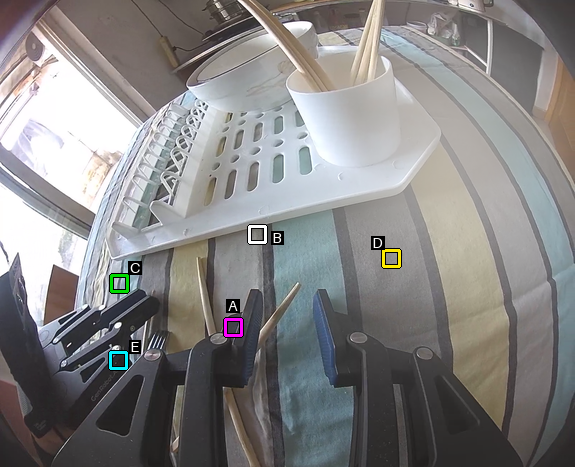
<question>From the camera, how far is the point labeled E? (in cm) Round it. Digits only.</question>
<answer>10</answer>
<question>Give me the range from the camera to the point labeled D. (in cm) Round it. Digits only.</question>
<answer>12</answer>
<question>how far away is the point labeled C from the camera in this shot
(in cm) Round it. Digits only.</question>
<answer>21</answer>
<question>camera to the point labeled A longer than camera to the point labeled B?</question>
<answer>No.</answer>
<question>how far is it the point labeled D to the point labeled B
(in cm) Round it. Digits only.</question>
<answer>9</answer>
